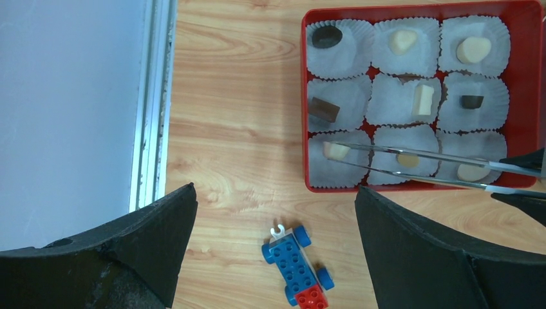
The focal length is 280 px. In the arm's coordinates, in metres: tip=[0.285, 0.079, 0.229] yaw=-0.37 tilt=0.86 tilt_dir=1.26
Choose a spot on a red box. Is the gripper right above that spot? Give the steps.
Red box: pixel (524, 31)
Spot straight below the gripper: (286, 165)
Offset right in the picture: about 0.263 m
Offset up in the picture: about 0.155 m
Picture right, in the arm's axes = (cos(yaw), sin(yaw)) = (cos(-0.37), sin(-0.37)) = (0.932, -0.362)
Picture up, in the arm's axes = (-sin(yaw), cos(yaw)) = (0.362, 0.932)
Move = offset right * picture right + offset up * picture up = 0.263 * (0.932, -0.362) + 0.155 * (0.362, 0.932) = (0.301, 0.049) m
New position = tip + move = (0.285, 0.079) + (0.301, 0.049) = (0.586, 0.128) m
Length of the move = sqrt(0.301^2 + 0.049^2) = 0.305 m
Lined up (within 0.02 m)? 0.305 >= 0.02, so no
